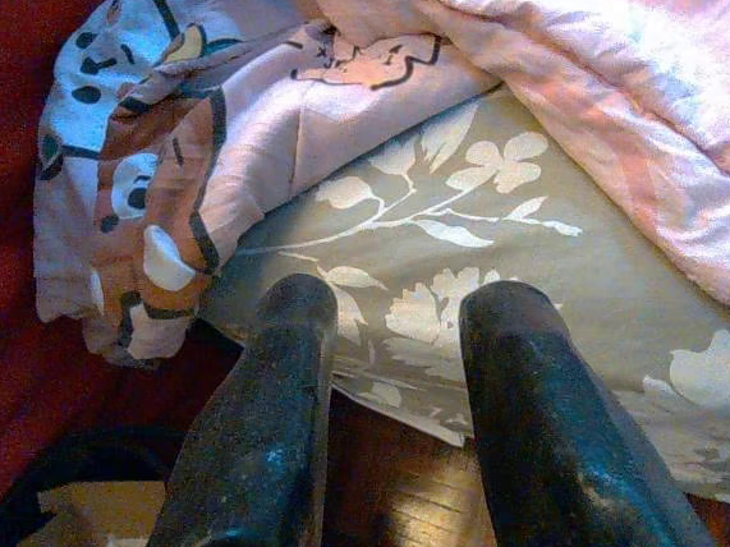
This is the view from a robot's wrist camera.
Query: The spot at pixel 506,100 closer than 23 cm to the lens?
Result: no
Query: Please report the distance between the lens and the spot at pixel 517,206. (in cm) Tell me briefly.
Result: That's 29.0 cm.
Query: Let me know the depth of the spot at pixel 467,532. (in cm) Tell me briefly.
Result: Around 62.8 cm.
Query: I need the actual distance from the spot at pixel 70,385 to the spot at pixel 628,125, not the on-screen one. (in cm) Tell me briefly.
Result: It's about 56.9 cm.
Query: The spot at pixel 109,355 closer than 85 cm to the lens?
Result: yes
